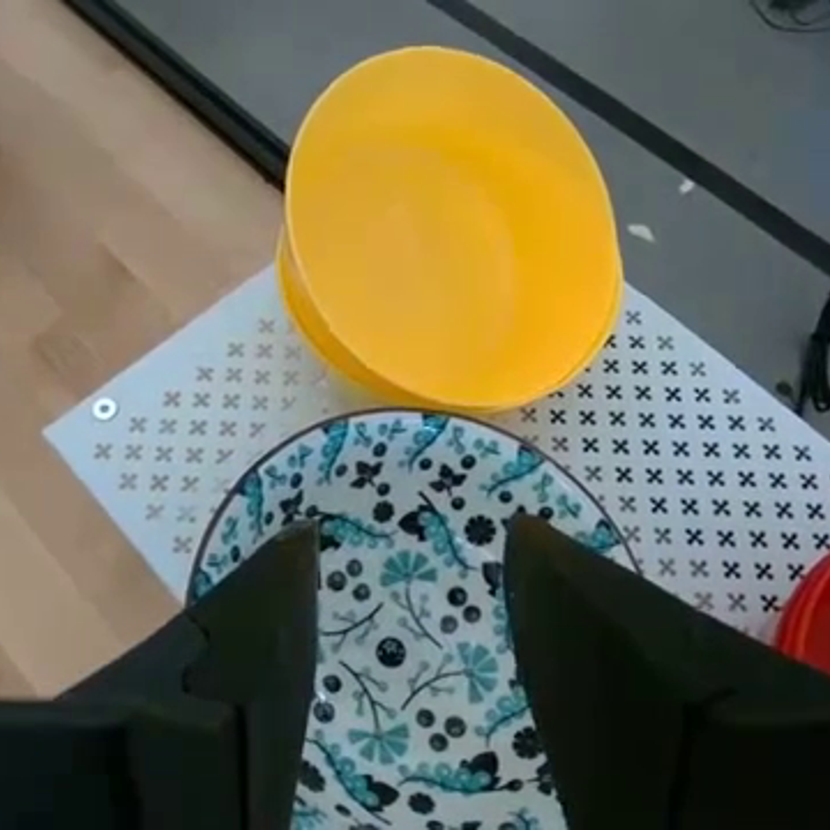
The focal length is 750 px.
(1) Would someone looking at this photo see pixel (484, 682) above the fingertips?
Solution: No.
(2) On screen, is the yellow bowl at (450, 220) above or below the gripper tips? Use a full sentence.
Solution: The yellow bowl at (450, 220) appears above the gripper tips in the picture.
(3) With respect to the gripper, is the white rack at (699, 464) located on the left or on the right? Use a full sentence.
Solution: To bring the tool in line with the white rack, nudge it right.
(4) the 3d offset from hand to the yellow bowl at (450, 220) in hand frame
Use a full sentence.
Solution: The move that takes the tool tip to the yellow bowl, in its own frame, is 3.5 cm to the right, 2.6 cm up and 20.3 cm forward.
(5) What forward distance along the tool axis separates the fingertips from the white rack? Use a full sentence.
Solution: Only counting the approach direction, the white rack is forward of the fingertip plane by 15.6 cm.
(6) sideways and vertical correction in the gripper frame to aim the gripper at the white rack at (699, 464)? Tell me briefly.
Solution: You'd move 12.5 cm to the right and 5.7 cm down.
